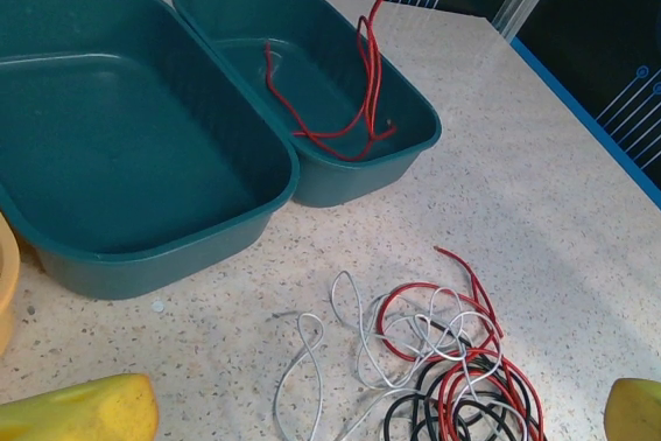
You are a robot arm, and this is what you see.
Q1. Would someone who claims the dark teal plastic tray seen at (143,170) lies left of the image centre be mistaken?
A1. no

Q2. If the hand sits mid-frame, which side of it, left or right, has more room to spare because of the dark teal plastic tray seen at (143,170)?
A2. right

